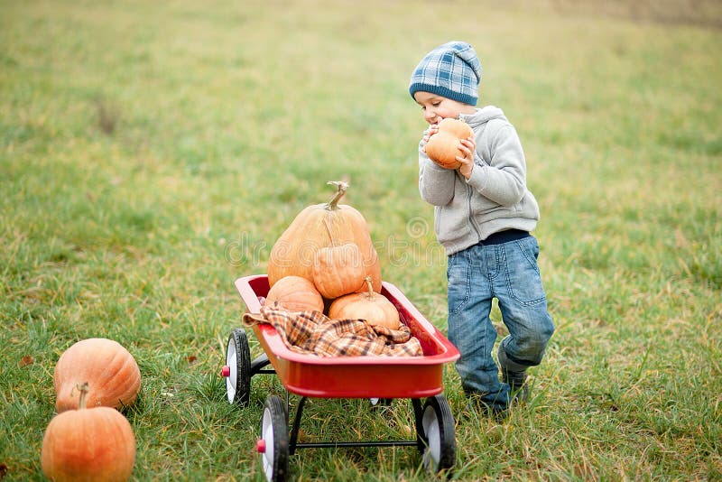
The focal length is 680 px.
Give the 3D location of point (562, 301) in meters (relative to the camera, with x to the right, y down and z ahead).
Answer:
(1.41, 0.42, 4.77)

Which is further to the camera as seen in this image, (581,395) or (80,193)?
(80,193)

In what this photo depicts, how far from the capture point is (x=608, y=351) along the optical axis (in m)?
4.14

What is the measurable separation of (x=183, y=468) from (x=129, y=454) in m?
0.33

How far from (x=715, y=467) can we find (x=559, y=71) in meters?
11.4

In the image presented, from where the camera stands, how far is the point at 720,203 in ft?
22.4

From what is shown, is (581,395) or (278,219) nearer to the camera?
(581,395)

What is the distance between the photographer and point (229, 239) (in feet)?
17.8

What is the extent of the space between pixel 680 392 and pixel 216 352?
253 centimetres

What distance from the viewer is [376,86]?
11.5m

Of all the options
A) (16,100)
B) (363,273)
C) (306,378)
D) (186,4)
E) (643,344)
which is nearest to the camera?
(306,378)

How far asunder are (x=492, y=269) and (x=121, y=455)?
1822 mm

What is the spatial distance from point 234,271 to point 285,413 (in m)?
2.35

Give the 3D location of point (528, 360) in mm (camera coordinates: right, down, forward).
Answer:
(815, 582, 3328)

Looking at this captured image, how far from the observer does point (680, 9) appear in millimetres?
19094

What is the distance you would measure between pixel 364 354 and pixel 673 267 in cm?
351

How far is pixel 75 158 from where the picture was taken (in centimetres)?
676

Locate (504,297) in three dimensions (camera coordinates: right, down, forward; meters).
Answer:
(0.68, 0.27, 3.23)

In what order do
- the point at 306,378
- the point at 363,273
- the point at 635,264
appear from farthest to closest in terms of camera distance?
the point at 635,264
the point at 363,273
the point at 306,378

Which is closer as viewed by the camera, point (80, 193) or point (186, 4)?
point (80, 193)

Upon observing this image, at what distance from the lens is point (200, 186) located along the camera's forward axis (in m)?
6.61

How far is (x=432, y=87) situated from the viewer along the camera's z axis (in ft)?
10.4

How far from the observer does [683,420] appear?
3.36 m
